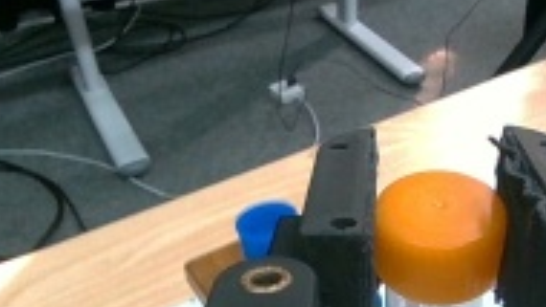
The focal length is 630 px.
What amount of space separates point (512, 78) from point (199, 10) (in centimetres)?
171.0

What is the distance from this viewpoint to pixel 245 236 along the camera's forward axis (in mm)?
163

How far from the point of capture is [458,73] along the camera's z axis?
1674 mm

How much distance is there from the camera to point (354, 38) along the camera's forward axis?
70.59 inches

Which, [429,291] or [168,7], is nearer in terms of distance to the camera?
[429,291]

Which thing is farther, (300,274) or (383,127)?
(383,127)

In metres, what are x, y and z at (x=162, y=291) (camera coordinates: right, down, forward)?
(-0.056, 0.072, 0.339)

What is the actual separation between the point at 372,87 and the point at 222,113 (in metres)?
0.393

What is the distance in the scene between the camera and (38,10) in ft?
6.699

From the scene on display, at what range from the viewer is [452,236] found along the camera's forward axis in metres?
0.081

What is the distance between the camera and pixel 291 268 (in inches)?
2.78

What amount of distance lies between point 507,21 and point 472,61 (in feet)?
1.015

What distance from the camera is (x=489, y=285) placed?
85 mm

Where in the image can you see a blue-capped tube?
(265,228)

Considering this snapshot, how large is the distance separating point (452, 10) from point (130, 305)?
1.870 m

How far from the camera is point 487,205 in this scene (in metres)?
0.087

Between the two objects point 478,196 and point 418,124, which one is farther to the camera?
point 418,124

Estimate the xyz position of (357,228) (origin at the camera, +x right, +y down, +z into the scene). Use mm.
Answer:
(10, 9, 75)
